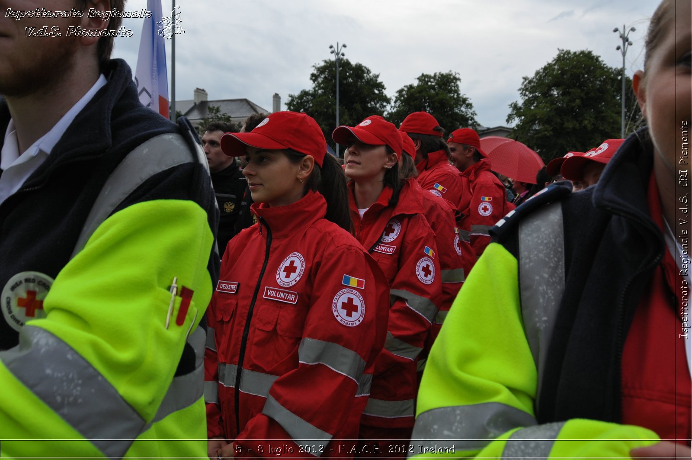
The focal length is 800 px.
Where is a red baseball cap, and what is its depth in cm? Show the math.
Pixel: (280, 136)
Endpoints: (221, 139), (323, 135)
Size in the image = √((323 − 221)² + (139 − 135)²) = 102 px
True size ≈ 25.5 cm
Distance from the camera = focal length × true size / size in the image = 800 × 25.5 / 102 = 200.0 cm
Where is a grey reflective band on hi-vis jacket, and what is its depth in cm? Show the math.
Pixel: (541, 278)
Endpoints: (537, 409), (545, 206)
Size in the image = √((545 − 537)² + (409 − 206)²) = 203 px
True size ≈ 29.9 cm
Distance from the camera = focal length × true size / size in the image = 800 × 29.9 / 203 = 117.8 cm
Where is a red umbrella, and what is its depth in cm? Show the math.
Pixel: (512, 158)
Endpoints: (480, 140), (537, 172)
Size in the image = √((537 − 480)² + (172 − 140)²) = 65 px
True size ≈ 38.9 cm
Distance from the camera = focal length × true size / size in the image = 800 × 38.9 / 65 = 478.8 cm
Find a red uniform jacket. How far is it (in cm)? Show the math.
Pixel: (407, 298)
Endpoints: (398, 427), (407, 182)
Size in the image = √((407 − 398)² + (427 − 182)²) = 245 px
True size ≈ 67.3 cm
Distance from the camera = focal length × true size / size in the image = 800 × 67.3 / 245 = 219.8 cm
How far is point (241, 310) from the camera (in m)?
1.795
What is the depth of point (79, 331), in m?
1.119
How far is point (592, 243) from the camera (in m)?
1.177
